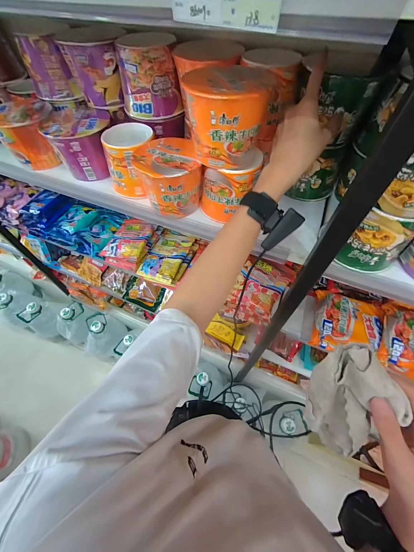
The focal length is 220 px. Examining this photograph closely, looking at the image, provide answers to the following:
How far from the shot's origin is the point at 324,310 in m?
0.579

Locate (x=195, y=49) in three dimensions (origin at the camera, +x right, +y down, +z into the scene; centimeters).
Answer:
(-2.4, -46.3, 45.5)

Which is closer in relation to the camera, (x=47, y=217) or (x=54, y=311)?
(x=47, y=217)

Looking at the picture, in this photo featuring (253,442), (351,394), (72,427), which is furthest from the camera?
(253,442)

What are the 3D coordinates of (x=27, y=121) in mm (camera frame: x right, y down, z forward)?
(-388, -333, 480)

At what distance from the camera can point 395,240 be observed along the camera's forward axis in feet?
1.078

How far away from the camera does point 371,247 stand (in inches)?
13.62

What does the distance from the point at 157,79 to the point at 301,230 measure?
404 millimetres

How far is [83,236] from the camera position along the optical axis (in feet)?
2.272

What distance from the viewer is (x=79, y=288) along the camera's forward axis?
4.057 feet

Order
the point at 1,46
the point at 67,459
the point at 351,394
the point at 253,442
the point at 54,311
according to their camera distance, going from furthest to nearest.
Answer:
the point at 54,311 → the point at 1,46 → the point at 253,442 → the point at 351,394 → the point at 67,459

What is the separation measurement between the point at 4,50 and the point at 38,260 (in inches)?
29.84

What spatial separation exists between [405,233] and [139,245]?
0.577m

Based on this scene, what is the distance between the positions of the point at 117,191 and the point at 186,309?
349 millimetres

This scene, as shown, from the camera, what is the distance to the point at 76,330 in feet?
4.433

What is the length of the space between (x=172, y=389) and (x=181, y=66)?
1.728 ft

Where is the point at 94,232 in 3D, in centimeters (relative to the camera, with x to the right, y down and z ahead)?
(-37.0, -14.4, 72.9)

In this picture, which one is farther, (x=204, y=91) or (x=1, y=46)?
(x=1, y=46)

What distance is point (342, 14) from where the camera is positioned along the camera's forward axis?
0.602 feet

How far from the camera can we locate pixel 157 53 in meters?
0.411

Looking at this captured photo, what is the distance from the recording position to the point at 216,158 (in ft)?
1.181

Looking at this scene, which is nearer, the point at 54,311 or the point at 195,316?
the point at 195,316

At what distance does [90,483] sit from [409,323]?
663 millimetres
